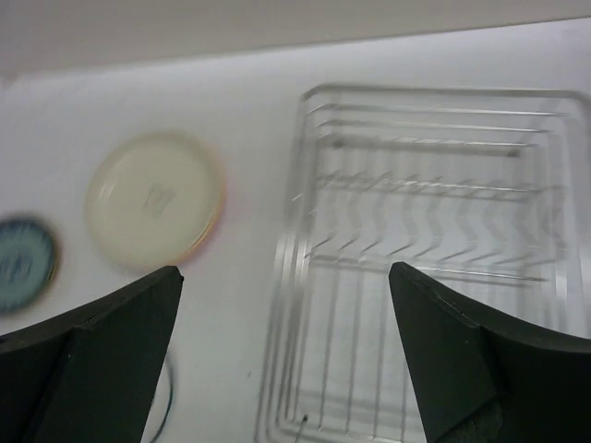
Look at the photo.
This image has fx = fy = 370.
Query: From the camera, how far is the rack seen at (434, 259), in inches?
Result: 18.0 inches
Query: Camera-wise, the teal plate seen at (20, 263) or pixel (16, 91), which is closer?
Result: the teal plate seen at (20, 263)
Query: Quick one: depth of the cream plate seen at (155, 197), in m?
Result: 0.536 metres
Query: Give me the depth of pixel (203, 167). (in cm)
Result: 54.5 centimetres
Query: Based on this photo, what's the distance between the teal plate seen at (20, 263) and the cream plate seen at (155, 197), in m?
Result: 0.228 metres
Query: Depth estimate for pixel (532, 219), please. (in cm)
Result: 45.3 centimetres
